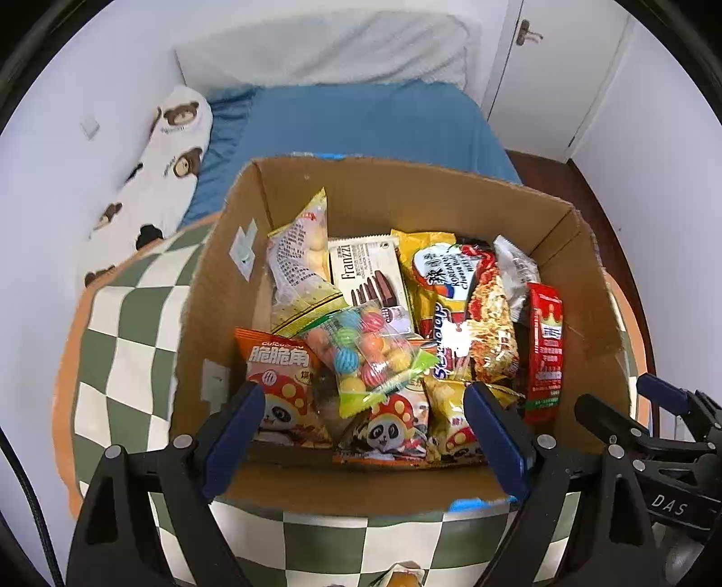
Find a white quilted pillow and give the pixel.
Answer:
[325, 50]

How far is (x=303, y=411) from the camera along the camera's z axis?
0.193 metres

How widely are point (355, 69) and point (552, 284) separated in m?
1.384

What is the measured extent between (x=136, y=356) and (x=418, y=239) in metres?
0.350

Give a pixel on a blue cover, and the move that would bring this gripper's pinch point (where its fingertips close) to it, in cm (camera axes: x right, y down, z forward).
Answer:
[361,127], offset (0.3, -69.4, 74.0)

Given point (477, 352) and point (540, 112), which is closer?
point (477, 352)

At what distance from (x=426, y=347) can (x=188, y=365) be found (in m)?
0.184

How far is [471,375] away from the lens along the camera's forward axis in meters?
0.228

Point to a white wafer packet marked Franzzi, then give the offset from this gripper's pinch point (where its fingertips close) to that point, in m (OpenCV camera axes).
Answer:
(368,276), offset (0.007, -0.062, 0.125)

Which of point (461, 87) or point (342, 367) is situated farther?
point (461, 87)

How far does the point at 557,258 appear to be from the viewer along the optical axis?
0.259 metres

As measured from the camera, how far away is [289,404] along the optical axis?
0.191 m

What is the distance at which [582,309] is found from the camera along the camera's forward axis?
8.62 inches

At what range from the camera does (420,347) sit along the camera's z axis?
8.87 inches

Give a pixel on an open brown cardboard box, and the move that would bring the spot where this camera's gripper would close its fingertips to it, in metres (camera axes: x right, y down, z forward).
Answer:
(406, 199), offset (0.044, -0.137, 0.119)

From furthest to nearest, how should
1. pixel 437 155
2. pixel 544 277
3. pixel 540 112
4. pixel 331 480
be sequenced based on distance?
pixel 540 112 → pixel 437 155 → pixel 544 277 → pixel 331 480

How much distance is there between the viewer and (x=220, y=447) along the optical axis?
69mm

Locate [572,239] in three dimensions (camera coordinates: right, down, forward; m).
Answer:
(0.232, -0.073, 0.230)

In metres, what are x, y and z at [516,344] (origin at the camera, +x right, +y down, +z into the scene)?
(0.157, 0.039, 0.245)

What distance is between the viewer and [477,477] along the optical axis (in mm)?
175

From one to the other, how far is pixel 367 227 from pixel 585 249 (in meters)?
0.240
